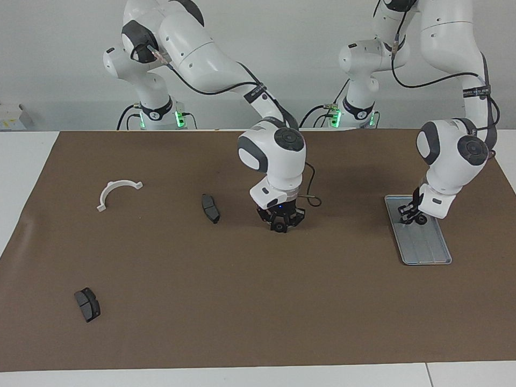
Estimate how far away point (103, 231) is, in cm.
97.7
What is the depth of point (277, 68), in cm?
176.2
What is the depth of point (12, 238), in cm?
95.6
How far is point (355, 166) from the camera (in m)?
1.146
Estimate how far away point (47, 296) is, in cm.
86.2
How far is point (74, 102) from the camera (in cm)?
186.7
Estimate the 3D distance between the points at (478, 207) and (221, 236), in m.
0.822
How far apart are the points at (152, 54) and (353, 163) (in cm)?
72.4
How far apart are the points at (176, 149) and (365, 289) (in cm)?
77.5
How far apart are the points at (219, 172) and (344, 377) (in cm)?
69.9
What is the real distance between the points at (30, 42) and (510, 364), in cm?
219.0
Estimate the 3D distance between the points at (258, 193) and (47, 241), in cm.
64.2
